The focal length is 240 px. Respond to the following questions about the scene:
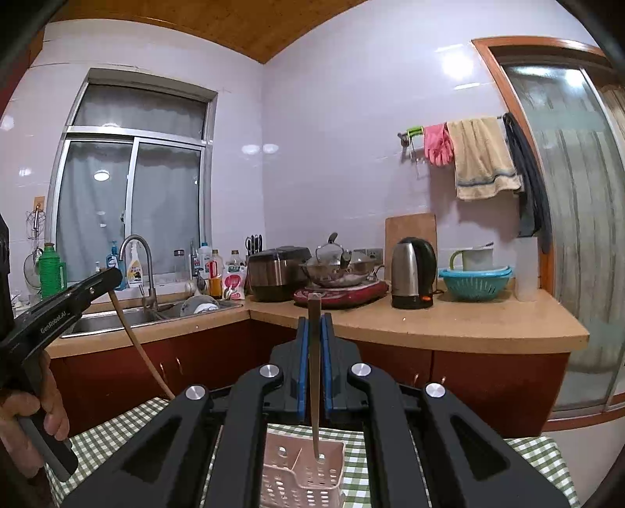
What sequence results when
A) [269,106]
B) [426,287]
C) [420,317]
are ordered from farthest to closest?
[269,106], [426,287], [420,317]

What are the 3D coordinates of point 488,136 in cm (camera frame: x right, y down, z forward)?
(70.6, -52.2, 67.5)

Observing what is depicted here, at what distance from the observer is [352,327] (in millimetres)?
628

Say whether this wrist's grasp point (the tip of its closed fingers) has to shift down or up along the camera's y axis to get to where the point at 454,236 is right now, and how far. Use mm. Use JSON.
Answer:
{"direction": "up", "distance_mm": 160}

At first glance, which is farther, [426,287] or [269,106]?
[269,106]

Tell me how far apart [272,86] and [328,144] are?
96.9 cm

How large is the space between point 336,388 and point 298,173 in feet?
5.092

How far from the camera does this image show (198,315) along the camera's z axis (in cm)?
83.3

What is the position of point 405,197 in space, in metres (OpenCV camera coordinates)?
(0.434, -0.318, 1.056)

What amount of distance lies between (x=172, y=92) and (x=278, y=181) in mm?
1141

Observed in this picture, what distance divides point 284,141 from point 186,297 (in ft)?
4.052

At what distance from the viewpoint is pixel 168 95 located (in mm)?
1246

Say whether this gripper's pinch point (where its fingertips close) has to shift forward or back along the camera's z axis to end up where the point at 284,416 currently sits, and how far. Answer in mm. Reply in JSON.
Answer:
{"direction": "back", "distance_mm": 63}

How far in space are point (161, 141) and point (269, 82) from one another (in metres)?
1.105

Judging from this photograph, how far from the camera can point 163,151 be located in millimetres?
1317

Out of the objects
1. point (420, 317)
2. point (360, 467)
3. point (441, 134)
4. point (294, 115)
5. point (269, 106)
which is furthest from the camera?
point (269, 106)

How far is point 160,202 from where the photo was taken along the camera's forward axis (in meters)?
1.319

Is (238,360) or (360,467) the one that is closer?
(360,467)

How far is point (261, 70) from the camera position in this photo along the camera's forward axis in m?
1.702

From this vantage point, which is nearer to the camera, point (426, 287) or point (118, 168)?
point (426, 287)

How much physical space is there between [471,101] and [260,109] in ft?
5.367

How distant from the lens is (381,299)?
3.061 feet

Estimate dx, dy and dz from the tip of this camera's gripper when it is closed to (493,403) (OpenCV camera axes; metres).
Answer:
(0.432, 0.297, 0.252)

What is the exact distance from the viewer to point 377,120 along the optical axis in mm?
1092

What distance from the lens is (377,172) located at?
1.138m

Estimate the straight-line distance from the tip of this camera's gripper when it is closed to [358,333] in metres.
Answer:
0.521

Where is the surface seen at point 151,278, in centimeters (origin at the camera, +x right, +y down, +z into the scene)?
(-81.7, 7.0, 100.5)
